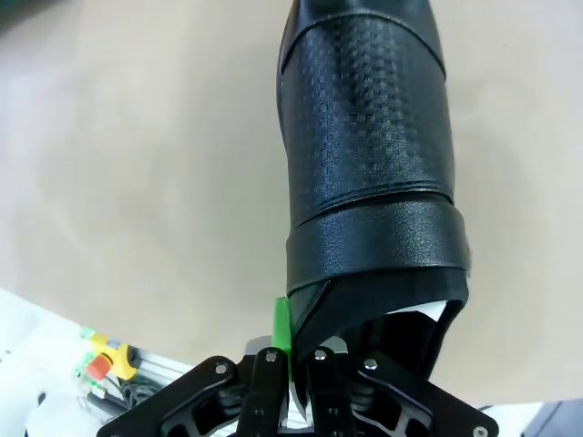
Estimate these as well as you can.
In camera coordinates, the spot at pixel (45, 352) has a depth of 18.1 in.
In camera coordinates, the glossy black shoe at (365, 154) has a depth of 4.2 in.
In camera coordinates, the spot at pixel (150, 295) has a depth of 12.0 in.
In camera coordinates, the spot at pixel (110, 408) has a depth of 23.5 in.
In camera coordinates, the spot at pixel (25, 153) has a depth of 11.2 in.
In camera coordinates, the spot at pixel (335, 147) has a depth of 4.4 in.
